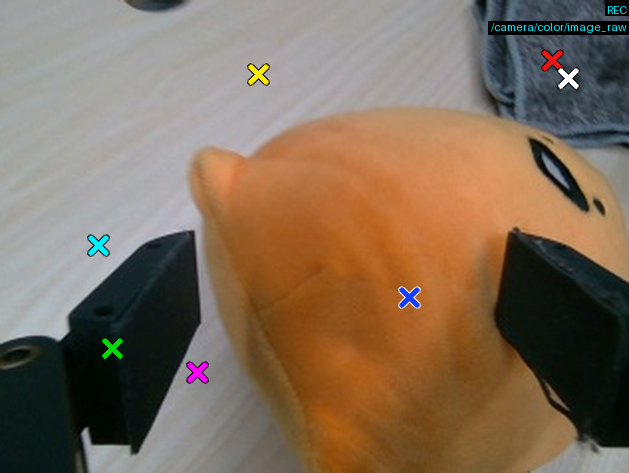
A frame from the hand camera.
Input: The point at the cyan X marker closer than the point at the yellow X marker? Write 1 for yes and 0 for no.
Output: 1
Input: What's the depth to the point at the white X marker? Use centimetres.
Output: I'd say 27.3 centimeters.
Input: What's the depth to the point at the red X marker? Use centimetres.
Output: I'd estimate 27.1 centimeters.
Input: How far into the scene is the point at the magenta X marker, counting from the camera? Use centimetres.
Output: I'd estimate 18.1 centimeters.
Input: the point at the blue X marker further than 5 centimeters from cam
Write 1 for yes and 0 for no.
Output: 1
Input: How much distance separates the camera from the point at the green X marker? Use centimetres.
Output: About 6.4 centimeters.
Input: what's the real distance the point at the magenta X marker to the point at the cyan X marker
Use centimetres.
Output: 8.1 centimeters
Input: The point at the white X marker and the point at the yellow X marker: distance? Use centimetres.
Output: That's roughly 19.9 centimeters.
